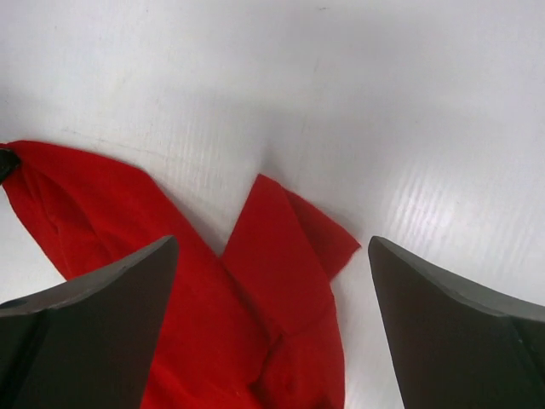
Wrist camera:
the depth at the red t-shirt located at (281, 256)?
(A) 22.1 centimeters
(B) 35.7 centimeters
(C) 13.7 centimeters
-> A
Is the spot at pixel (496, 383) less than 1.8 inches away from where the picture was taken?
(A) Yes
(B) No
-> B
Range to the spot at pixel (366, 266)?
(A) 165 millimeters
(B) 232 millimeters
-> B
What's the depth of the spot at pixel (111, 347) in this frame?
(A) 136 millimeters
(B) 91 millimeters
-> B
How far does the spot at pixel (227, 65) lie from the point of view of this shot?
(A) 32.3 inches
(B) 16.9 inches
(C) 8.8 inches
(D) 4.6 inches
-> C
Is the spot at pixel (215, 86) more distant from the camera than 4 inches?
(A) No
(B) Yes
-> B
